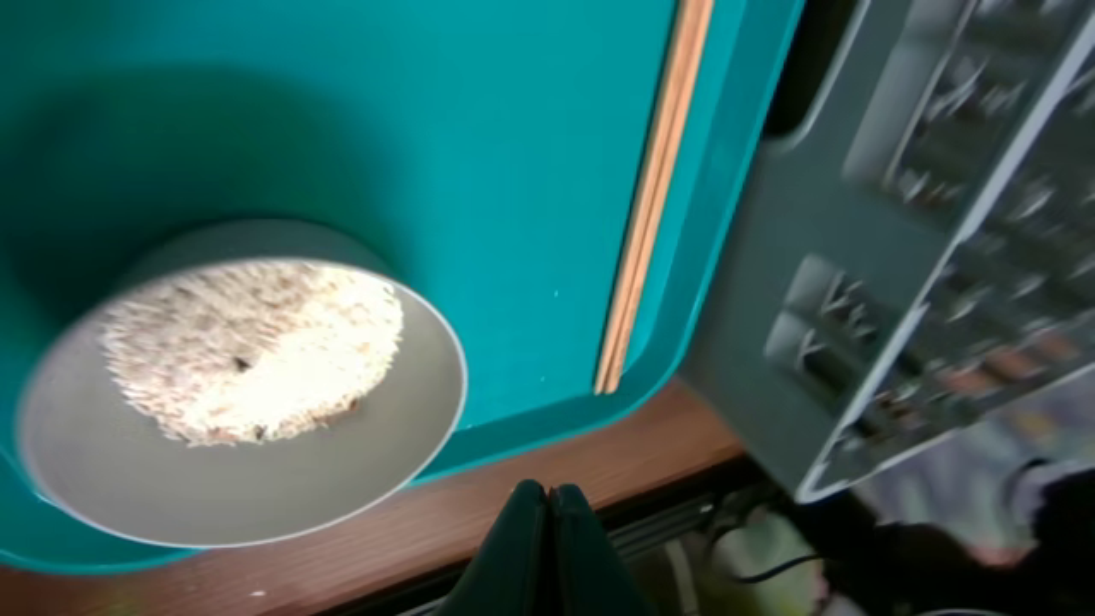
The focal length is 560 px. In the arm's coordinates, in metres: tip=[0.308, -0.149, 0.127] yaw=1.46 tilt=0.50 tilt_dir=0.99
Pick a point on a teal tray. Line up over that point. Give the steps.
Teal tray: pixel (428, 125)
Going straight down, the gripper lands at: (376, 187)
Gap right in the picture ≈ 0.020 m
Gap up in the picture ≈ 0.017 m
Picture right, in the arm's axes = (cos(yaw), sin(yaw)) = (cos(1.46), sin(1.46)) = (0.111, 0.994)
Picture up, in the arm's axes = (-sin(yaw), cos(yaw)) = (-0.994, 0.111)
Move = gap right * picture right + gap up * picture up = 0.020 * (0.111, 0.994) + 0.017 * (-0.994, 0.111) = (-0.015, 0.022) m
New position = tip + move = (0.308, -0.149) + (-0.015, 0.022) = (0.293, -0.127) m
Distance to move = sqrt((-0.015)^2 + 0.022^2) = 0.027 m
Lined up already (within 0.02 m)? 0.027 >= 0.02, so no
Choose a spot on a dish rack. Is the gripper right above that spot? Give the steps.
Dish rack: pixel (899, 313)
Going straight down, the gripper lands at: (376, 187)
Gap right in the picture ≈ 0.169 m
Gap up in the picture ≈ -0.047 m
Picture right, in the arm's axes = (cos(yaw), sin(yaw)) = (cos(1.46), sin(1.46)) = (0.111, 0.994)
Picture up, in the arm's axes = (-sin(yaw), cos(yaw)) = (-0.994, 0.111)
Move = gap right * picture right + gap up * picture up = 0.169 * (0.111, 0.994) + (-0.047) * (-0.994, 0.111) = (0.065, 0.163) m
New position = tip + move = (0.308, -0.149) + (0.065, 0.163) = (0.373, 0.014) m
Distance to move = sqrt(0.065^2 + 0.163^2) = 0.175 m
Lined up (within 0.02 m)? 0.175 >= 0.02, so no
